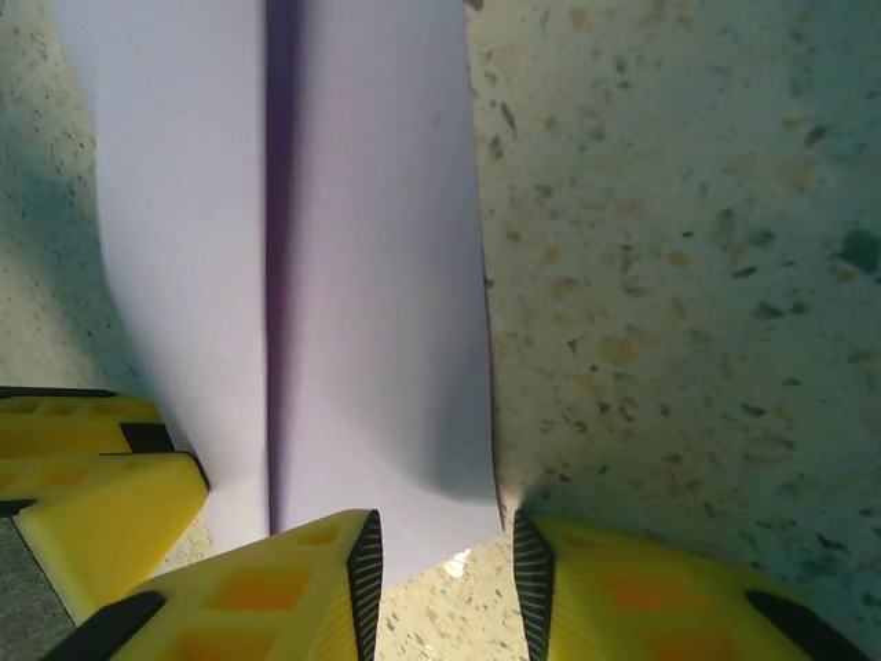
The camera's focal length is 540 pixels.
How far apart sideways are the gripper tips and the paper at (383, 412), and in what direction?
left: 1.3 centimeters

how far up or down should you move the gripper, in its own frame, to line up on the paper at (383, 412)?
up: 1.4 centimeters

